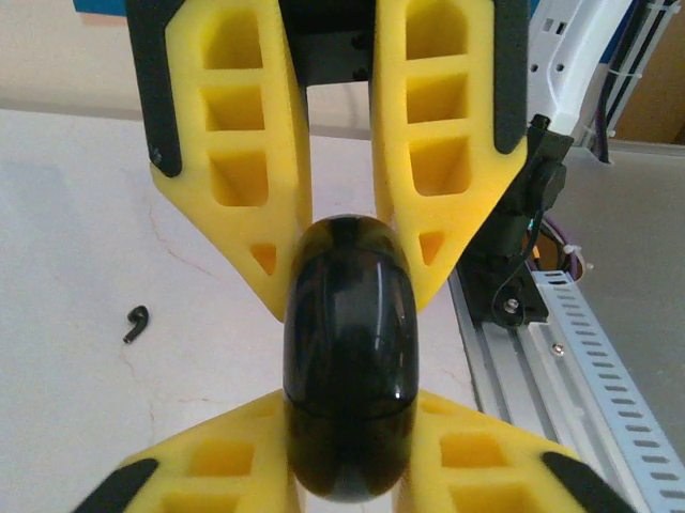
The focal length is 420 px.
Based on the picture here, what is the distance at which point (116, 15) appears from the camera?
0.585 meters

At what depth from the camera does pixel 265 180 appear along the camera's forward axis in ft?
0.270

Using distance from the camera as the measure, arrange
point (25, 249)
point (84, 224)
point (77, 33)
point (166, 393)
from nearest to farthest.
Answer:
1. point (166, 393)
2. point (25, 249)
3. point (84, 224)
4. point (77, 33)

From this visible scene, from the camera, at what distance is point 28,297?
34.5 centimetres

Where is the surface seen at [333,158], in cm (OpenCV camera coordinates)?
(-1.3, -13.3, 57.6)

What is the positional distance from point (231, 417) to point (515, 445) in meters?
0.047

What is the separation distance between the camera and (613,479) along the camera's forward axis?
270 millimetres

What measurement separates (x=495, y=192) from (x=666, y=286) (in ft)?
1.532

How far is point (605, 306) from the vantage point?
0.398 meters

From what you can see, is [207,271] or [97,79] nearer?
[207,271]

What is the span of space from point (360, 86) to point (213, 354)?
1.578 ft

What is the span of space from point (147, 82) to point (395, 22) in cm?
4.5

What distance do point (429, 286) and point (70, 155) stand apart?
591 millimetres

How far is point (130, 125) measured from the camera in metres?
0.603

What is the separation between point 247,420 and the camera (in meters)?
0.073

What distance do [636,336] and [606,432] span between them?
0.121 m

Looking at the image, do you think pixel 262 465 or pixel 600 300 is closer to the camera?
pixel 262 465

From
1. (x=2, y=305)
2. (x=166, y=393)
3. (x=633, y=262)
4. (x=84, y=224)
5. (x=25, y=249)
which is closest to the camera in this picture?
(x=166, y=393)

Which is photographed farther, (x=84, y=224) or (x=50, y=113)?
(x=50, y=113)

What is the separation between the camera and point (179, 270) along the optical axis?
0.385 m

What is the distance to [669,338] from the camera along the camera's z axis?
0.373 m

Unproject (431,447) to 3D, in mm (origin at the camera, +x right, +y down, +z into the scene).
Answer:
(14, 29, 64)

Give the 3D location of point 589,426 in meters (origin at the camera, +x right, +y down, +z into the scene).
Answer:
(0.175, 0.122, 0.297)
